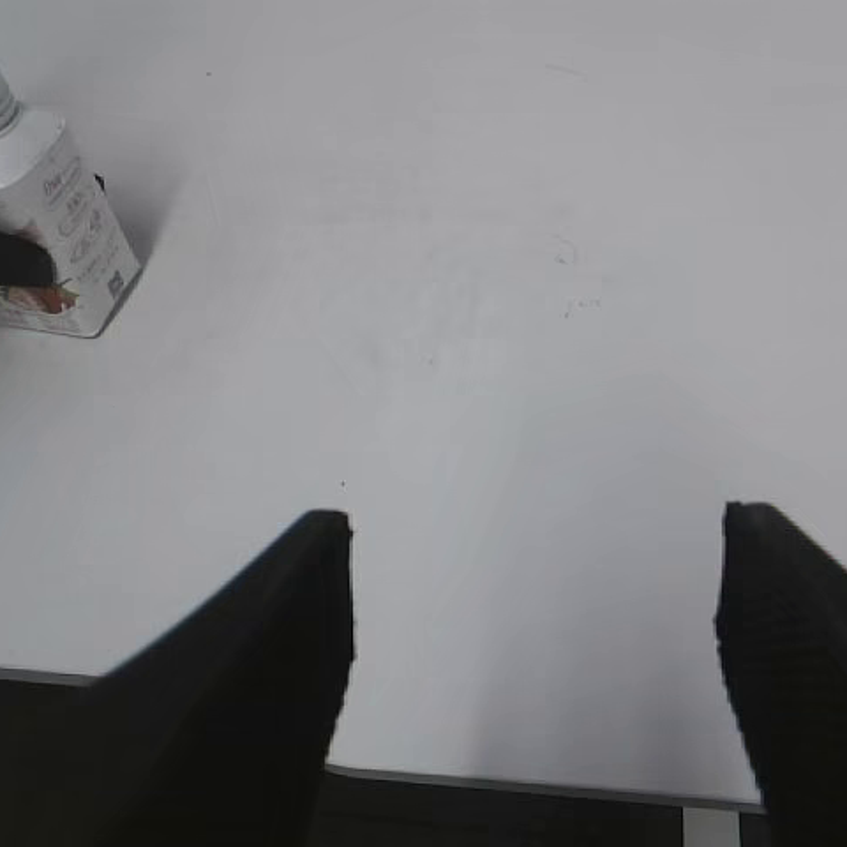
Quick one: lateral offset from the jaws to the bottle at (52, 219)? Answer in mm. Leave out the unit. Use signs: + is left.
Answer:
204
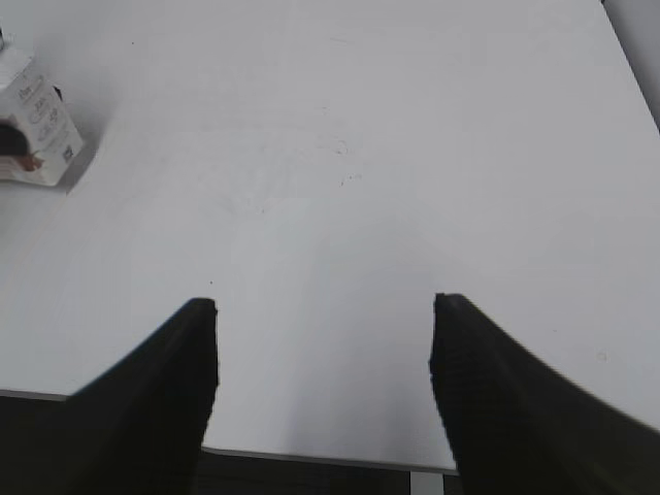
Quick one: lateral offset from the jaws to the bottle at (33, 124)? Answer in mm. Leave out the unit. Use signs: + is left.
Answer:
211
